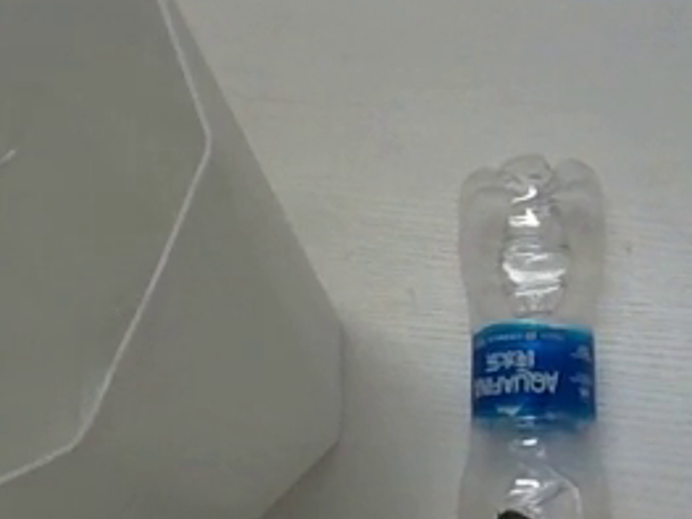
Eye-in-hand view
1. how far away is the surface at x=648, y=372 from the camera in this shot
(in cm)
51 centimeters
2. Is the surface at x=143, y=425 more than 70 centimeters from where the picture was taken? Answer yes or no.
No
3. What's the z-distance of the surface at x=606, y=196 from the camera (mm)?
542 millimeters
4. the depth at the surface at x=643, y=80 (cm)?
56 centimeters
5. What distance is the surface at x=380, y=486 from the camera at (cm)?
52 centimeters
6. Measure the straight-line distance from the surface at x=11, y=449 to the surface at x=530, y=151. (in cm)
30 centimeters
